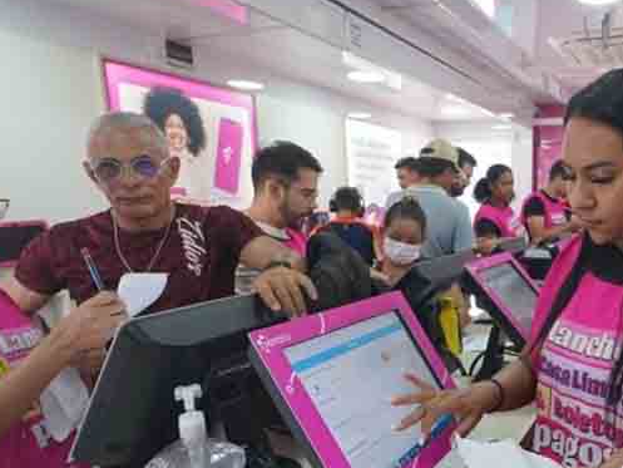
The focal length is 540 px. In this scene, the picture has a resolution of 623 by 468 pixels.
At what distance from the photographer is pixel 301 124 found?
5.09 m

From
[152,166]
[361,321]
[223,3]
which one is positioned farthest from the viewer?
[223,3]

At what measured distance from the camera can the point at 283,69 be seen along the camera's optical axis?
181 inches

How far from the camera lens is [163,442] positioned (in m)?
0.89

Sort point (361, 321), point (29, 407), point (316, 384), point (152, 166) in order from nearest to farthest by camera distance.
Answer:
1. point (316, 384)
2. point (361, 321)
3. point (29, 407)
4. point (152, 166)

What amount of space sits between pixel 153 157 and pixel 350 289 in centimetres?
74

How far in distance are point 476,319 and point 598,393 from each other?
1692 mm

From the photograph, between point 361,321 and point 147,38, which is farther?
point 147,38

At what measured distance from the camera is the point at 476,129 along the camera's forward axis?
853cm

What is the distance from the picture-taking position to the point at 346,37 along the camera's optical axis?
2.60 meters

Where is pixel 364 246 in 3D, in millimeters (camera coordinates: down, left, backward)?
(81, -337, -3338)

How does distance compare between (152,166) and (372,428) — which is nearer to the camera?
(372,428)

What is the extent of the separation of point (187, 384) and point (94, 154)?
872 millimetres

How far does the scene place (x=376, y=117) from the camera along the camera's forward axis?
6558 mm

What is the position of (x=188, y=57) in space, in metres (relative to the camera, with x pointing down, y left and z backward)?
(-1.17, 0.80, -3.78)

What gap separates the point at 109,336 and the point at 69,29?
2.62 metres

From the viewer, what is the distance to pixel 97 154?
150 cm

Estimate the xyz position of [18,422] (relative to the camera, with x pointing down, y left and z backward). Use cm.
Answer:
(36, 56, -109)

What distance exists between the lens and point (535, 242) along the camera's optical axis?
275 cm

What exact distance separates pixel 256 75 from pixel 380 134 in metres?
2.55

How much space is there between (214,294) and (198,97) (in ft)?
8.44

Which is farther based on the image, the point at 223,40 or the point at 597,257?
the point at 223,40

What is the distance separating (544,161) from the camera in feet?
24.2
